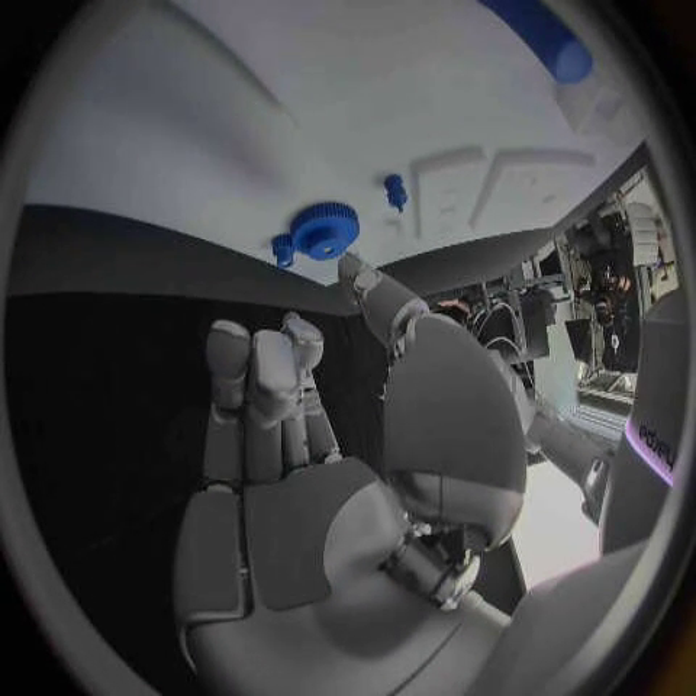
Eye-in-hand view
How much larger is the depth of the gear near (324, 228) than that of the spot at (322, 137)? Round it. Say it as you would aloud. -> Six centimetres.
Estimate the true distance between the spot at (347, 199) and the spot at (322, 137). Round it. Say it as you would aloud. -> Six centimetres.
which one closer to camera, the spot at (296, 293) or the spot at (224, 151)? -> The spot at (224, 151).
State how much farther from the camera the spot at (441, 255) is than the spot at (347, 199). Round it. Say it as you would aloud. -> Seventeen centimetres.
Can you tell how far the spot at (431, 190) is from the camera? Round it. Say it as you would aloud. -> Twelve centimetres.
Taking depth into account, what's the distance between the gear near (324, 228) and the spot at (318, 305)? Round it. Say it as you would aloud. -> Thirty-six centimetres.
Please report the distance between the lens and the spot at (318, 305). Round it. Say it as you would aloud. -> Fifty-one centimetres.
